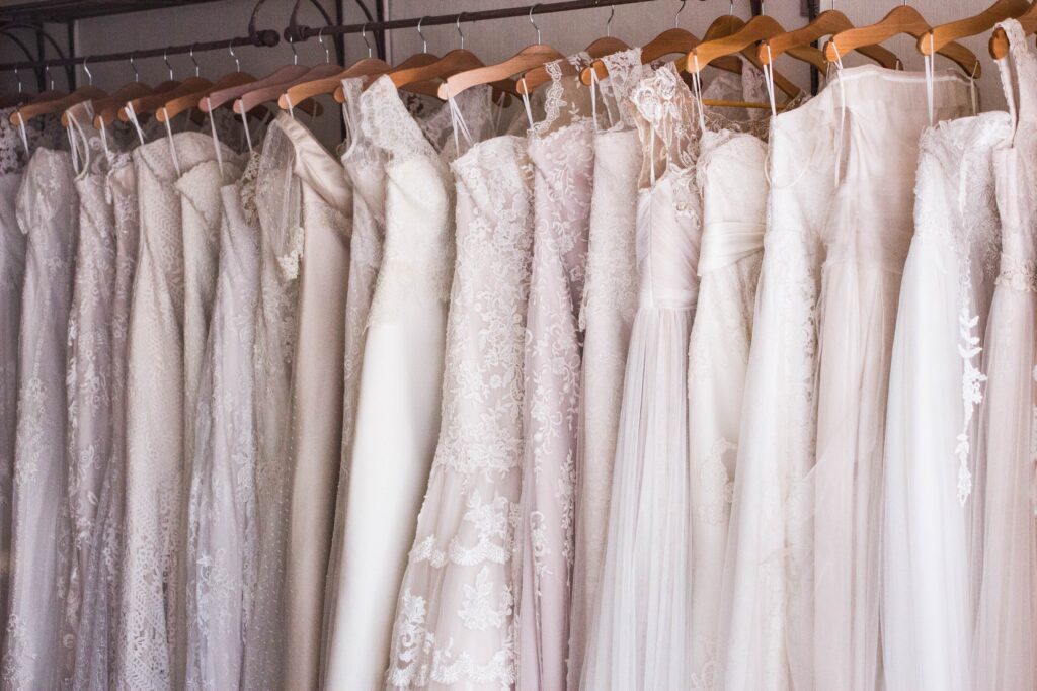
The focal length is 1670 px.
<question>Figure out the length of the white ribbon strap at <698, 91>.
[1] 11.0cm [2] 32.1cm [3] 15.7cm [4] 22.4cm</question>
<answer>3</answer>
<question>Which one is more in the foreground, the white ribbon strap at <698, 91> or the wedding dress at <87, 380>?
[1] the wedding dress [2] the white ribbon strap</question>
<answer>2</answer>
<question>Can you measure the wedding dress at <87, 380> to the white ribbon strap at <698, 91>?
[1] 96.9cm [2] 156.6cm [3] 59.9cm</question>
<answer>2</answer>
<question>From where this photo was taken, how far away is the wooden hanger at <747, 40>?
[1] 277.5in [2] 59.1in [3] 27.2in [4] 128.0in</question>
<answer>4</answer>
